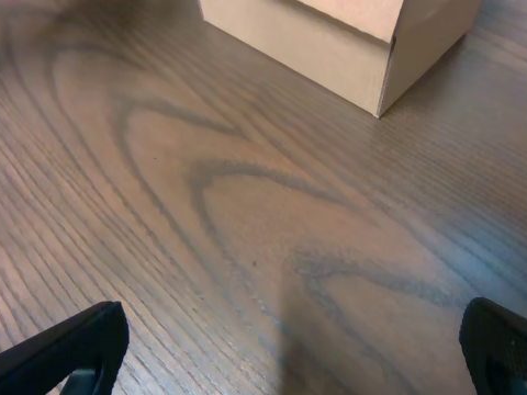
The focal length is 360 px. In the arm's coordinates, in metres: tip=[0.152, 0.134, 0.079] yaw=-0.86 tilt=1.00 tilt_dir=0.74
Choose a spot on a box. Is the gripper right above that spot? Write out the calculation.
Box: at (362, 44)
Spot straight below the gripper: (300, 370)
Offset right in the image ≈ 0.041 m
Offset up in the image ≈ 0.170 m
Image right, in the arm's axes = (cos(yaw), sin(yaw)) = (cos(-0.86), sin(-0.86)) = (0.652, -0.758)
Image up, in the arm's axes = (-sin(yaw), cos(yaw)) = (0.758, 0.652)
Move = offset right × image right + offset up × image up = 0.041 × (0.652, -0.758) + 0.170 × (0.758, 0.652) = (0.156, 0.080) m
Goal = tip + move = (0.152, 0.134) + (0.156, 0.080) = (0.308, 0.214) m
Length of the move = √(0.156² + 0.080²) = 0.175 m
Lined up (within 0.02 m)? 0.175 ≥ 0.02, so no
